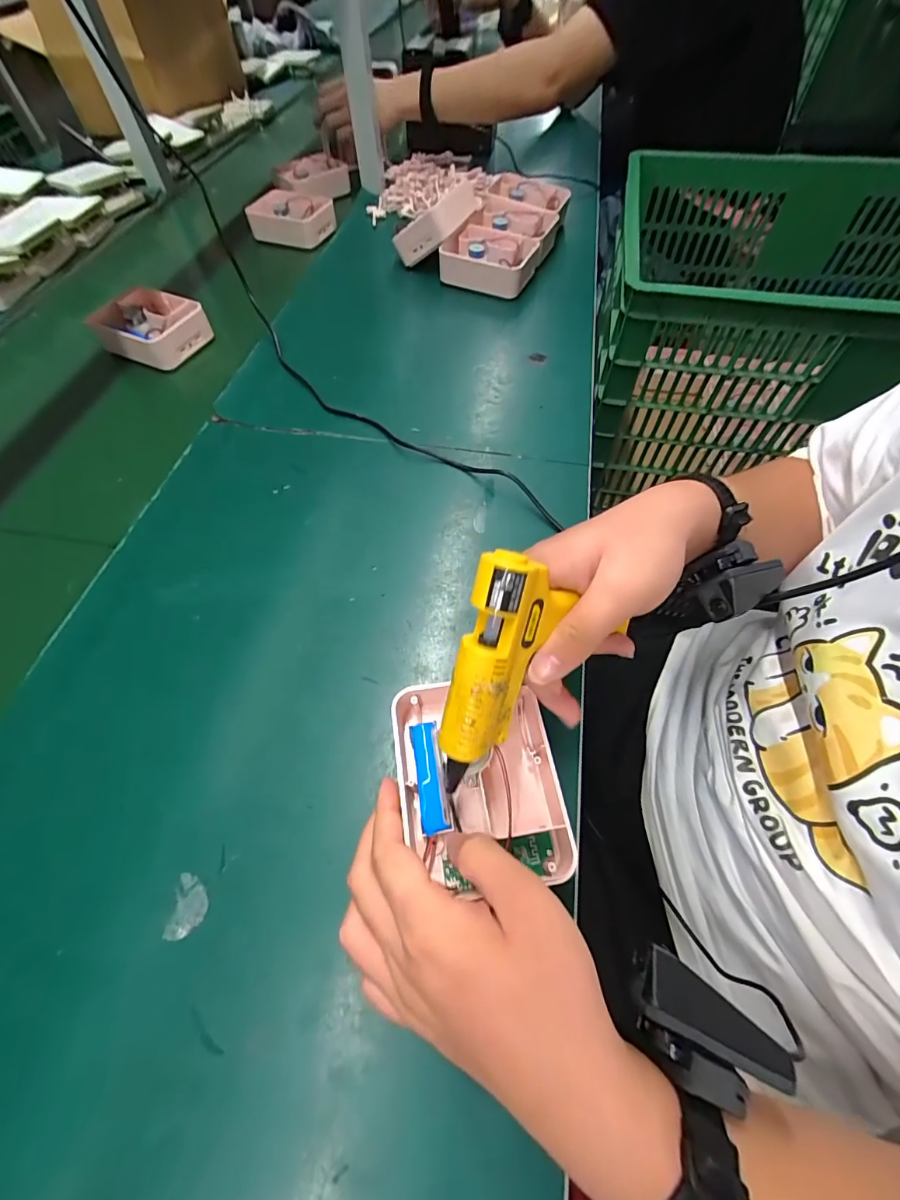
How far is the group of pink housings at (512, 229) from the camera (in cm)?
69.3
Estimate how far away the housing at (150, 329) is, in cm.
59.6
